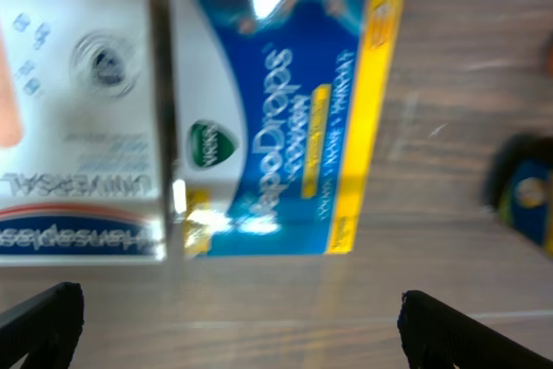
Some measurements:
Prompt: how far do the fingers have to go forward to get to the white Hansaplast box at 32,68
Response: 0.043 m.

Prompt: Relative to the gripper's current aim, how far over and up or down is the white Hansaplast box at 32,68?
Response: Left by 0.067 m, then up by 0.059 m.

